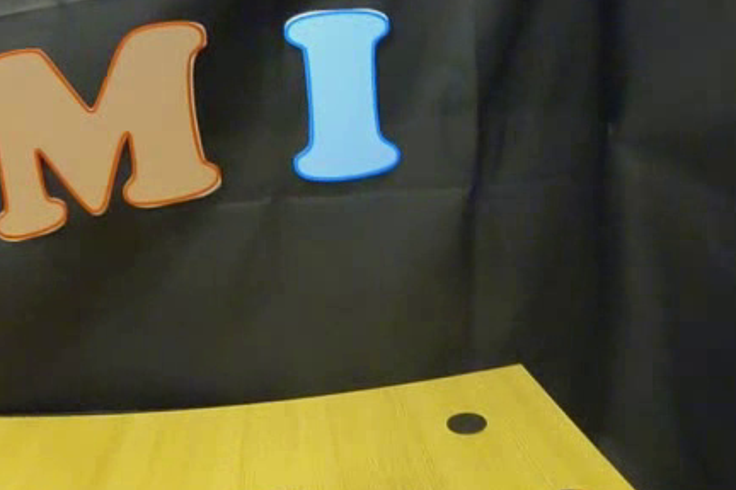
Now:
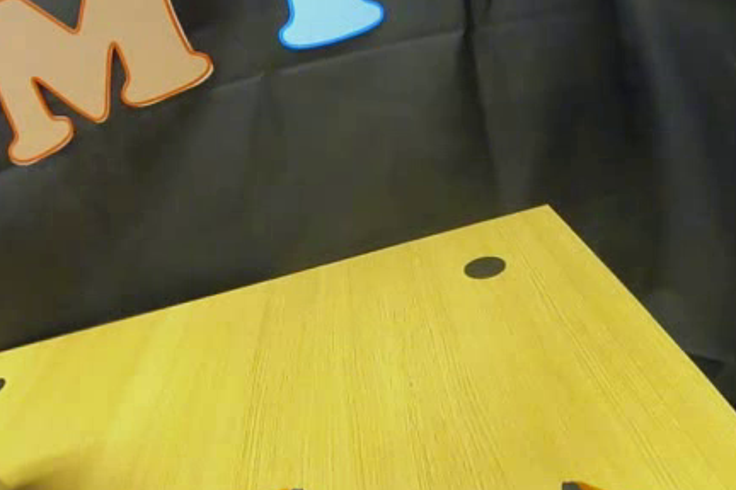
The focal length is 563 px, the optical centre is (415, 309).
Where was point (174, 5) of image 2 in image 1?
[197, 107]
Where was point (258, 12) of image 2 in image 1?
[277, 132]
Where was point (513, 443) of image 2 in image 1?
out of view
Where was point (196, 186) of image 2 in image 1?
[177, 300]
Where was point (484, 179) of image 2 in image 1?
[460, 334]
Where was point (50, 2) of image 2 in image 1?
[72, 69]
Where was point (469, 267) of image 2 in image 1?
[451, 421]
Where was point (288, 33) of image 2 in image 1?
[303, 161]
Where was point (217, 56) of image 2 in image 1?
[227, 171]
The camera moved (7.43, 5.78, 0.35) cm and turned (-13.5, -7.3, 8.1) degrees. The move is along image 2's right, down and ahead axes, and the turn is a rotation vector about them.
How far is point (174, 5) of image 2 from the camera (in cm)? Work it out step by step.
Same point in image 1: (197, 107)
Lens distortion: too large to triangulate
Depth ≈ 66.8 cm
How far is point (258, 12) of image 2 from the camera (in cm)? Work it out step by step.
Same point in image 1: (277, 132)
Lens distortion: too large to triangulate
Depth ≈ 71.5 cm
